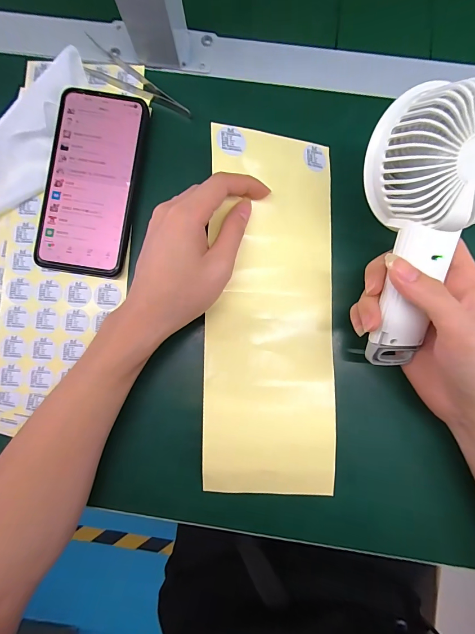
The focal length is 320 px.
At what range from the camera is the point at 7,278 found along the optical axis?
0.289 metres

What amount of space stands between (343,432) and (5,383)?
0.305m

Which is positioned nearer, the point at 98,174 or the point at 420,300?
the point at 420,300

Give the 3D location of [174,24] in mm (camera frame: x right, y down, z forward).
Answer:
(-58, -268, 292)

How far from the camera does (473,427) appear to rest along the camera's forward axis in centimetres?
22.0

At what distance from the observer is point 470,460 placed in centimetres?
24.0

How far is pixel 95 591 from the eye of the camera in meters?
1.002

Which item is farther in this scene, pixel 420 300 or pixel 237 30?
pixel 237 30

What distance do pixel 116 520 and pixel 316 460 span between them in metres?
1.065

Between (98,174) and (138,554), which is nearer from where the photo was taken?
(98,174)

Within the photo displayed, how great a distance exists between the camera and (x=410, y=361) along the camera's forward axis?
0.808 ft

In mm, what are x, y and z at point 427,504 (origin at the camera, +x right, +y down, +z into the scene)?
(156, 154, 262)

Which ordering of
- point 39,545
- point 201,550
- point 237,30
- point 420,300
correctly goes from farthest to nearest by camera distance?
point 237,30
point 201,550
point 39,545
point 420,300

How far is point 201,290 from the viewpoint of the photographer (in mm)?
234

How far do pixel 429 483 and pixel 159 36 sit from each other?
0.432 m

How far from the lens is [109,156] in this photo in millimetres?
279

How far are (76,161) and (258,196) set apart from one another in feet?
0.541

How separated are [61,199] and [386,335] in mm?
291

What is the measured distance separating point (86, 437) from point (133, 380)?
0.050m

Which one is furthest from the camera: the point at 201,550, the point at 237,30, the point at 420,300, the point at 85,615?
the point at 85,615

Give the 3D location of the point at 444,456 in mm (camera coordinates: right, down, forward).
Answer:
(171, 115, 262)

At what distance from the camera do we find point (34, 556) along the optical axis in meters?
0.228

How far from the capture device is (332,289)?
280 millimetres
